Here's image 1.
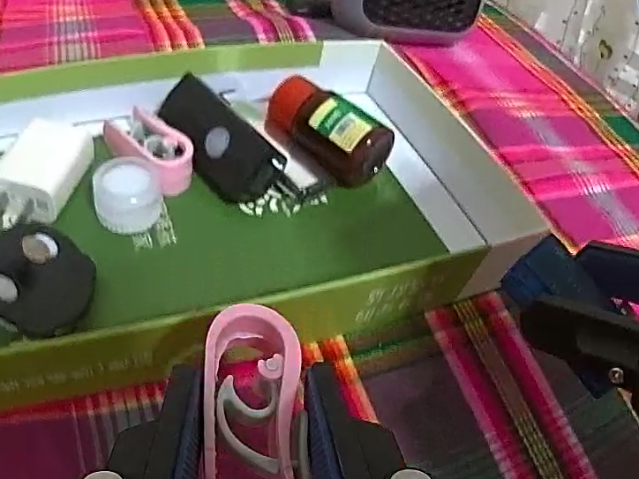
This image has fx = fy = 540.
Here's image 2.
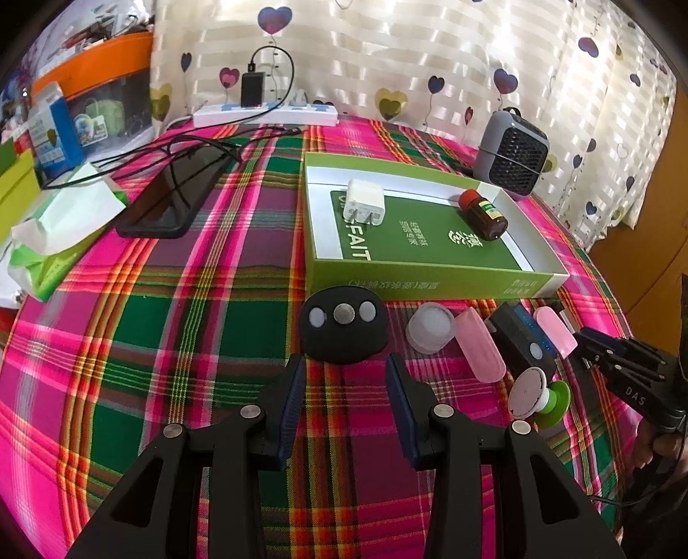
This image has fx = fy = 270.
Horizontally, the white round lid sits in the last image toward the right.
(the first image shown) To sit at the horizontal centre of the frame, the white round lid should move right.
